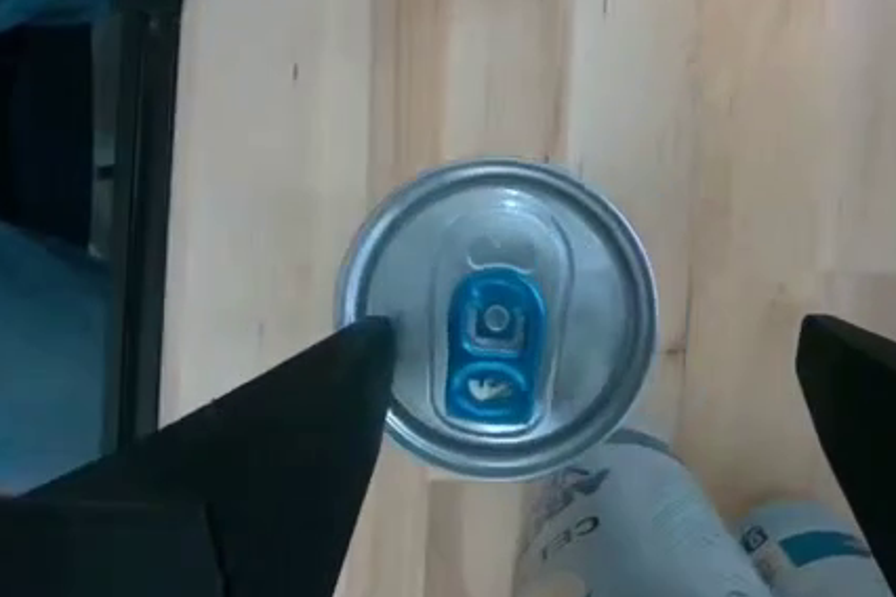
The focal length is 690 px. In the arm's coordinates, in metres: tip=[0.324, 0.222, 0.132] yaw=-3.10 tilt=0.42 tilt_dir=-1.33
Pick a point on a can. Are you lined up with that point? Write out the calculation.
Can: at (497, 259)
Going straight down, the gripper lands at: (613, 347)
Gap right in the picture ~ -0.019 m
Gap up in the picture ~ 0.014 m
Picture right, in the arm's axes = (cos(yaw), sin(yaw)) = (cos(-3.10), sin(-3.10)) = (-0.999, -0.042)
Picture up, in the arm's axes = (-sin(yaw), cos(yaw)) = (0.042, -0.999)
Move = gap right * picture right + gap up * picture up = -0.019 * (-0.999, -0.042) + 0.014 * (0.042, -0.999) = (0.020, -0.013) m
Goal = tip + move = (0.324, 0.222) + (0.020, -0.013) = (0.344, 0.209) m
Distance to move = sqrt(0.020**2 + (-0.013)**2) = 0.024 m
Lined up (within 0.02 m)? 0.024 >= 0.02, so no
